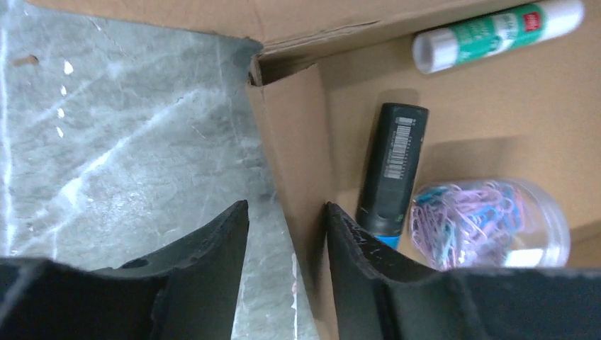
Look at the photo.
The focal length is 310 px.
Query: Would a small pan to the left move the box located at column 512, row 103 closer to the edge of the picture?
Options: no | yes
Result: yes
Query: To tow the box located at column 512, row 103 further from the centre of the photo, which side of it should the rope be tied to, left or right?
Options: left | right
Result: right
